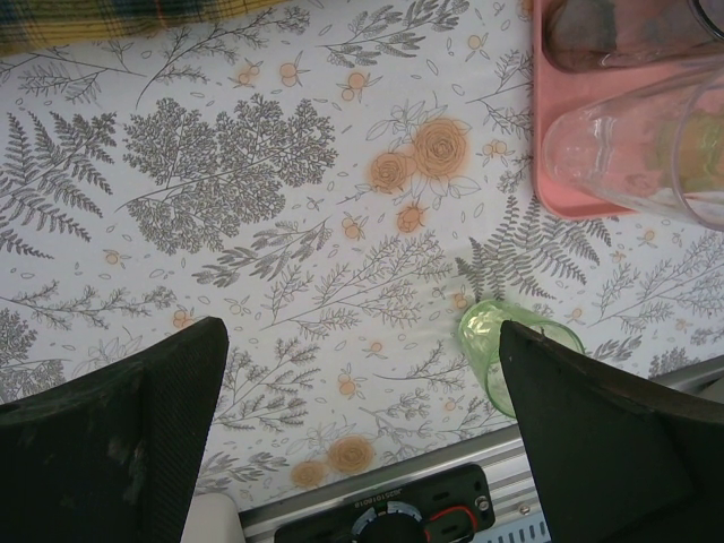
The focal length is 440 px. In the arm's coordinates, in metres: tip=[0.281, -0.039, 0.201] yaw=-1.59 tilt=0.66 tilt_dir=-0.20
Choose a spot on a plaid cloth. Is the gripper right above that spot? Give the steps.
Plaid cloth: at (31, 23)
Where the gripper would land: (329, 242)
Error right in the picture: about -0.169 m
Error up in the picture: about 0.137 m
Picture right, in the arm's axes = (cos(yaw), sin(yaw)) = (cos(-1.59), sin(-1.59)) = (-0.019, -1.000)
Picture up, in the arm's axes = (-sin(yaw), cos(yaw)) = (1.000, -0.019)
Move = error right * picture right + error up * picture up = -0.169 * (-0.019, -1.000) + 0.137 * (1.000, -0.019) = (0.140, 0.166) m
Target = tip + move = (0.281, -0.039) + (0.140, 0.166) = (0.421, 0.127) m
Length of the move = sqrt(0.140^2 + 0.166^2) = 0.217 m
Lined up (within 0.02 m)? 0.217 >= 0.02, so no
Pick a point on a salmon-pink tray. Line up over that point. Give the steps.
Salmon-pink tray: at (559, 91)
Where the gripper would land: (329, 242)
Error right in the picture: about 0.174 m
Error up in the picture: about 0.110 m
Picture right, in the arm's axes = (cos(yaw), sin(yaw)) = (cos(-1.59), sin(-1.59)) = (-0.019, -1.000)
Picture up, in the arm's axes = (-sin(yaw), cos(yaw)) = (1.000, -0.019)
Move = error right * picture right + error up * picture up = 0.174 * (-0.019, -1.000) + 0.110 * (1.000, -0.019) = (0.107, -0.176) m
Target = tip + move = (0.281, -0.039) + (0.107, -0.176) = (0.388, -0.215) m
Length of the move = sqrt(0.107^2 + (-0.176)^2) = 0.206 m
Lined up before moving (within 0.02 m)? 0.206 >= 0.02, so no
